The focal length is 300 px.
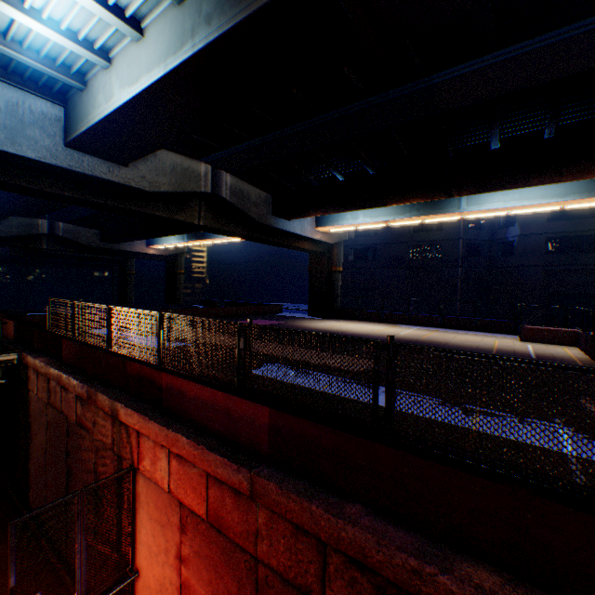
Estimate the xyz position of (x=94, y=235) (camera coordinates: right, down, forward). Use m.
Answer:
(-23.36, -7.11, 34.22)

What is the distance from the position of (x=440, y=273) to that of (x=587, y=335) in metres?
20.4

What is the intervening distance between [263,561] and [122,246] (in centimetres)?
3981

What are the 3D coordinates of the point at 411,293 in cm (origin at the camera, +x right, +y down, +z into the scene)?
(1335, -49, 3488)

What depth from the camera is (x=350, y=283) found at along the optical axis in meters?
39.6

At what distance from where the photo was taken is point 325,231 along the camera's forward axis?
25.4m

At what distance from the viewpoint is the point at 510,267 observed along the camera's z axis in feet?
98.2

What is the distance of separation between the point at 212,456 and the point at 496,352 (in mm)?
14243

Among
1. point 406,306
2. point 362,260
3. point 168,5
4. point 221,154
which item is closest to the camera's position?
point 168,5

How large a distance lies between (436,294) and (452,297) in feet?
5.39

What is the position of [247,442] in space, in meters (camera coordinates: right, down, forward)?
(-0.83, 2.43, 4.99)

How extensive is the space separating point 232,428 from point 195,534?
7.53 ft

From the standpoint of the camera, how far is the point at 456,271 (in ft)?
105

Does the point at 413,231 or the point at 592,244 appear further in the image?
the point at 413,231

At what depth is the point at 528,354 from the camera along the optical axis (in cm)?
1391

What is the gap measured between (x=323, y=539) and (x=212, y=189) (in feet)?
52.9

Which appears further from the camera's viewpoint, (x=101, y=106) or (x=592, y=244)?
(x=592, y=244)

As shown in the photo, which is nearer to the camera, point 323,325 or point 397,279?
point 323,325

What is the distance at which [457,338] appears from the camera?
18.0 meters

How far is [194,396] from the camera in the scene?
5.82 m

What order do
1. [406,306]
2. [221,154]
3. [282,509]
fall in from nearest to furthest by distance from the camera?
[282,509] < [221,154] < [406,306]

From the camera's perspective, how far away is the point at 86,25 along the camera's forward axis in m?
7.46

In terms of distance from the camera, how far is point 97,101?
8992mm
